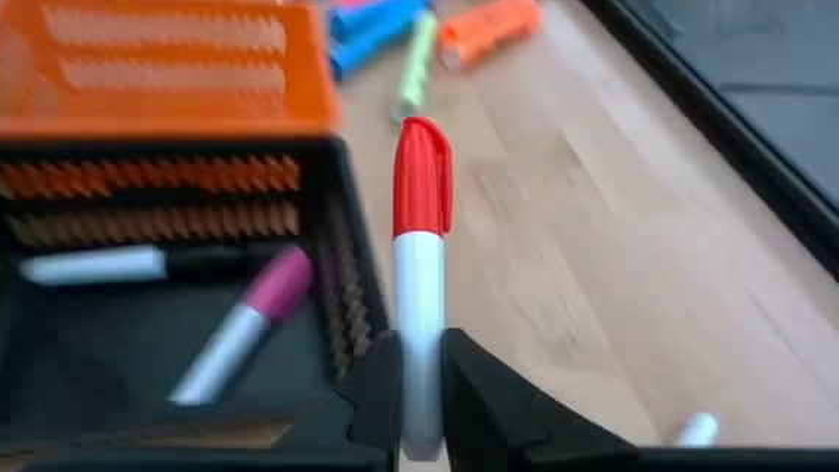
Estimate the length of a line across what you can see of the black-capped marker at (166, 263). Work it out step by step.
True span ≈ 10.1 cm
Edges: (21, 269), (269, 259)
Span in the image = √((269 - 21)² + (269 - 259)²) = 248 px
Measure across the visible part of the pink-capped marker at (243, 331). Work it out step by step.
True span ≈ 1.7 cm
Edges: (226, 316), (260, 346)
Span in the image = √((260 - 226)² + (346 - 316)²) = 45 px
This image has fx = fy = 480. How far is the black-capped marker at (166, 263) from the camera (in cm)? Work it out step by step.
Distance = focal length · true span / span in the image = 480 · 10.1 / 248 = 19.5 cm
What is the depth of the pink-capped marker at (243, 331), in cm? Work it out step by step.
Distance = focal length · true span / span in the image = 480 · 1.7 / 45 = 18.1 cm
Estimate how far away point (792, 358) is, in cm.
23.3
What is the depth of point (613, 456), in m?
0.040
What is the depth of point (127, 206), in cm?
19.5
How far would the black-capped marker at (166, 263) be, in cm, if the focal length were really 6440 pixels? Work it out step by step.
Distance = focal length · true span / span in the image = 6440 · 10.1 / 248 = 262.3 cm
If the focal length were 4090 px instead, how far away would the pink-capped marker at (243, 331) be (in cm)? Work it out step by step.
Distance = focal length · true span / span in the image = 4090 · 1.7 / 45 = 154.5 cm
